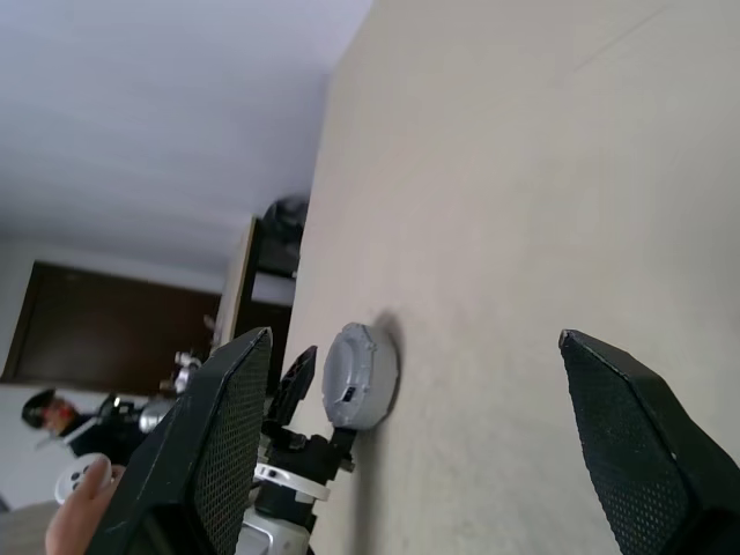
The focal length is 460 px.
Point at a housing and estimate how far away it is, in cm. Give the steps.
Location: (360, 376)
Edges: (353, 429), (368, 325)
Span in pixels = √((368 - 353)² + (429 - 325)²) = 105 px
Physical span ≈ 8.5 cm
Depth = focal length × physical span / span in pixels = 460 × 8.5 / 105 = 37.2 cm
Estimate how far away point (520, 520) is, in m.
0.217
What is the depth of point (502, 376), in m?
0.254
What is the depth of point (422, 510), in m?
0.301
